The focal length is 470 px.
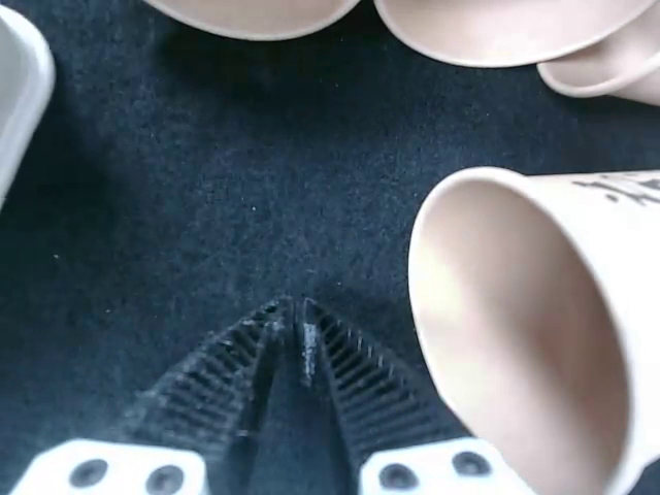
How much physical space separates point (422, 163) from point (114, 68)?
3.63 inches

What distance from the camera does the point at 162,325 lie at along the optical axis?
0.13m

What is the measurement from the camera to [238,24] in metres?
0.13

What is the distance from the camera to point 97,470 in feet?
0.24

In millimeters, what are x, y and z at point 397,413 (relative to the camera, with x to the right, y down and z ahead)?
(14, 33, 90)

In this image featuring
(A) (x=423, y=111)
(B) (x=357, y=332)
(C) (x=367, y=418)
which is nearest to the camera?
(C) (x=367, y=418)

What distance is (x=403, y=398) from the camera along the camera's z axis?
93mm

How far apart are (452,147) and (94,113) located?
102mm

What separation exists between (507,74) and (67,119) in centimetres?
12.9

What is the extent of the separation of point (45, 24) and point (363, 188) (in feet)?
0.34

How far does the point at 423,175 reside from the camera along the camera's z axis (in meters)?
0.14

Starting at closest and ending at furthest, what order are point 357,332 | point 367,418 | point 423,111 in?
1. point 367,418
2. point 357,332
3. point 423,111

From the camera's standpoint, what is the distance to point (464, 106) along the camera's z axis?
0.457ft

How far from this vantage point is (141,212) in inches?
5.11

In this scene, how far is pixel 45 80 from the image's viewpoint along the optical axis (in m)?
0.13

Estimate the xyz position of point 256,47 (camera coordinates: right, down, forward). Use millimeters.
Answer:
(-20, -58, 140)

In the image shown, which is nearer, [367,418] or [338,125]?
[367,418]

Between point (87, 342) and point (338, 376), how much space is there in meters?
0.07

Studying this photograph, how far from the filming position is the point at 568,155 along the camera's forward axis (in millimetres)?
144

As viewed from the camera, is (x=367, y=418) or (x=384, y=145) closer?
(x=367, y=418)

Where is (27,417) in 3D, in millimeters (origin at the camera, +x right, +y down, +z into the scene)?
(-80, 47, 126)

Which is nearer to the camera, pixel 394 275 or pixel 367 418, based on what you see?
pixel 367 418

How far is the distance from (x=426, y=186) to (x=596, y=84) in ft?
0.20
